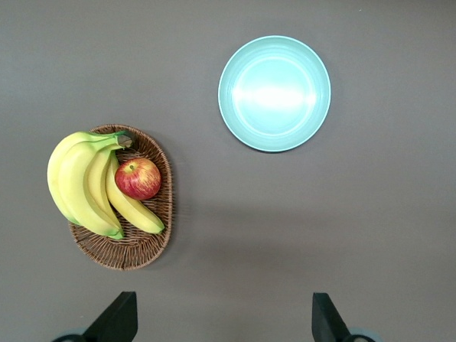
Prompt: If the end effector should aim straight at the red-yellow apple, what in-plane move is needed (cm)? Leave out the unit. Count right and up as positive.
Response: [-17, 5]

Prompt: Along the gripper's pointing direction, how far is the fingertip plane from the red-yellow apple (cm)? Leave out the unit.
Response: 35

